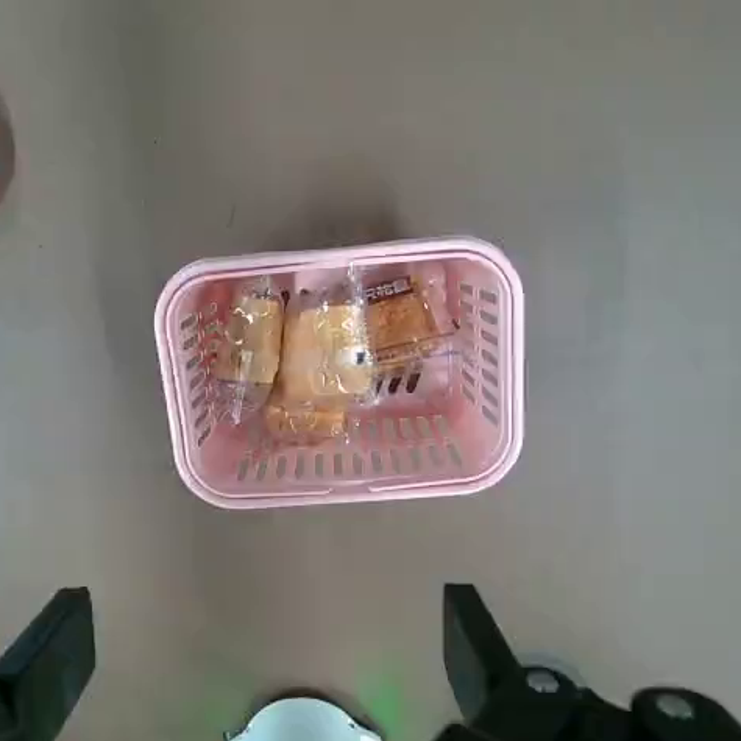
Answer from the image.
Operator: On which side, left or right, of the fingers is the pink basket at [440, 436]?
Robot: right
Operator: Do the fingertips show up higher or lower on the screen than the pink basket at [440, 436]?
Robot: lower
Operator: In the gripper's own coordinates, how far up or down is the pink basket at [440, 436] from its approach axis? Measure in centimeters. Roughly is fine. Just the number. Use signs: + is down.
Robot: 4
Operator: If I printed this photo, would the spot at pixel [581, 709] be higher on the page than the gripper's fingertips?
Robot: no
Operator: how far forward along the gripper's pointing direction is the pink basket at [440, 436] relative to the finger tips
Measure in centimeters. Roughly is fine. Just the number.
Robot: 39
